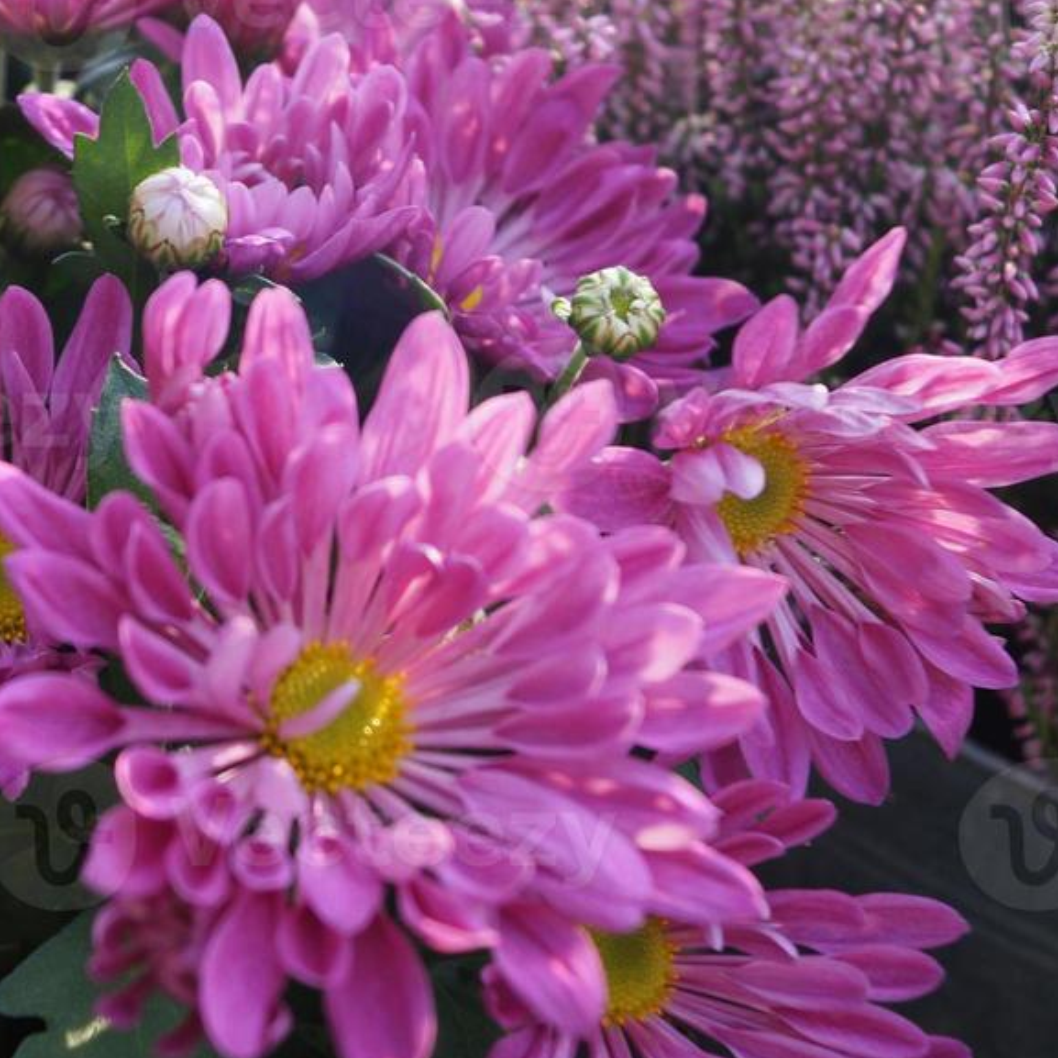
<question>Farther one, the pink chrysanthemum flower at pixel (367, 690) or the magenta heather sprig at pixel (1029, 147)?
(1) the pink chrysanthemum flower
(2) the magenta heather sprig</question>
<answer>2</answer>
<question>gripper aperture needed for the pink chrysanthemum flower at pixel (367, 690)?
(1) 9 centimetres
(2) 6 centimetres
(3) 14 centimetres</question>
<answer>1</answer>
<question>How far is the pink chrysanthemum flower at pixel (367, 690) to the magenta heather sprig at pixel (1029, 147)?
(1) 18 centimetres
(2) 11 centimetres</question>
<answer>1</answer>
